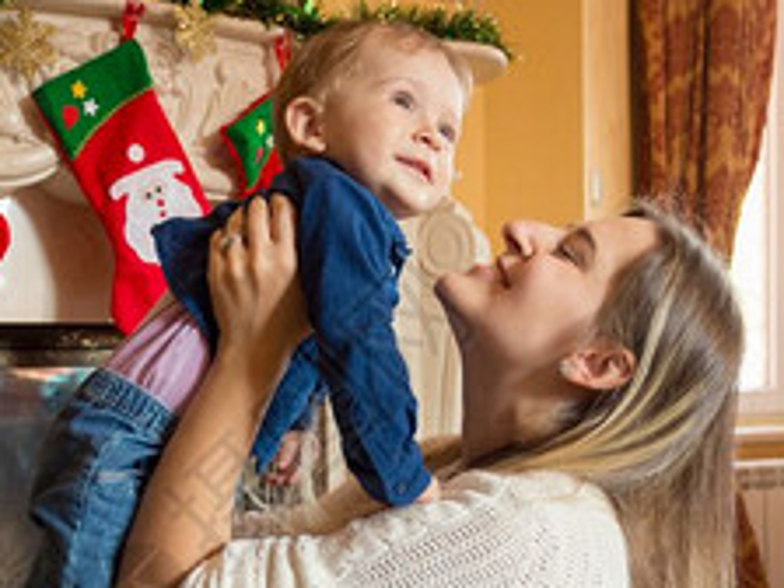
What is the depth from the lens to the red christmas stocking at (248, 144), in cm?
263.8
